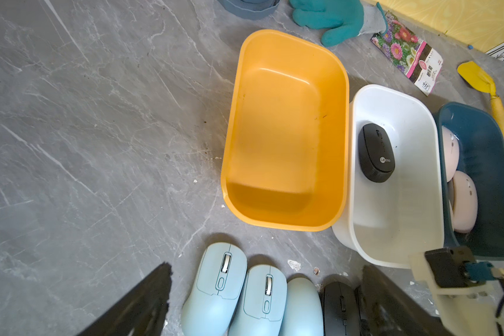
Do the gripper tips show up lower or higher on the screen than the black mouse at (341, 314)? Higher.
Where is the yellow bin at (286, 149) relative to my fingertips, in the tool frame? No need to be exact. Right: 4 centimetres, down: 3 centimetres, forward: 23 centimetres.
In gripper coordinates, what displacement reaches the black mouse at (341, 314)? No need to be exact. Right: 10 centimetres, down: 20 centimetres, forward: 9 centimetres.
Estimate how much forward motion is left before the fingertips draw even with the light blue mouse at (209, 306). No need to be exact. 7 centimetres.
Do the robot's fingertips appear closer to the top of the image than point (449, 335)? Yes.
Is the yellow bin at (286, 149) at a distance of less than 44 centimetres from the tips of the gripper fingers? Yes.
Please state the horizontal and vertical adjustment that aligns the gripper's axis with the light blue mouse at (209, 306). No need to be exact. Left: 6 centimetres, down: 14 centimetres.
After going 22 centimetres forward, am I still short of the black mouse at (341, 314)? No.
